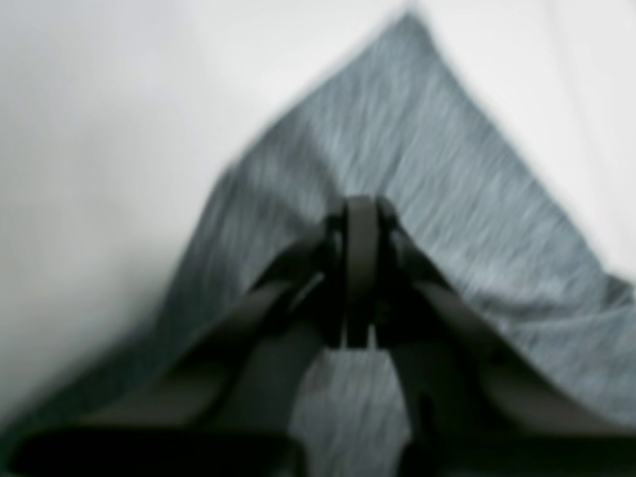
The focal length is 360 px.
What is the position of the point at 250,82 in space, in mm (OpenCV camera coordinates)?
(-34, -80, 189)

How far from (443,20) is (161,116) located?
7.55 inches

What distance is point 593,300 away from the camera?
249mm

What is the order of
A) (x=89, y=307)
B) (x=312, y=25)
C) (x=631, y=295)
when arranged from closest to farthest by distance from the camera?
(x=89, y=307) → (x=312, y=25) → (x=631, y=295)

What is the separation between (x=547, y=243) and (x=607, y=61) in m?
0.193

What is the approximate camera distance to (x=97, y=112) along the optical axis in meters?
0.165

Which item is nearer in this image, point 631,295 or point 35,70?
point 35,70

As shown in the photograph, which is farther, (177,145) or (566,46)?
(566,46)

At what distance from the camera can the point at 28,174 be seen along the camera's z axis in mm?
155

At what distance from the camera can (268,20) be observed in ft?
0.643

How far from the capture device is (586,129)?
0.273 meters

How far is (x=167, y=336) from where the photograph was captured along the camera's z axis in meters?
0.162

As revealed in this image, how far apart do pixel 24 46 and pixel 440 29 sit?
225 millimetres

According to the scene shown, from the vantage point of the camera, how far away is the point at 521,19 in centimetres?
26.3

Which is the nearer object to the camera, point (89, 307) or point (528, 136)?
point (89, 307)

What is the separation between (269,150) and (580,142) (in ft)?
0.820

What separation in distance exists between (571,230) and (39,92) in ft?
1.061

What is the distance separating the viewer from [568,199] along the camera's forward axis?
0.256m

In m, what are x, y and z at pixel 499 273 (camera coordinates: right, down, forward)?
(0.119, 0.023, 0.225)

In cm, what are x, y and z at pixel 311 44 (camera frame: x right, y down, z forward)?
(-0.3, -10.8, 20.2)

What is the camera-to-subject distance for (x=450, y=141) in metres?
0.225

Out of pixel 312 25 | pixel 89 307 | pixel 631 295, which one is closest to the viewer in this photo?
pixel 89 307

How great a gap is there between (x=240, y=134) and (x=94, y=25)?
0.076 meters
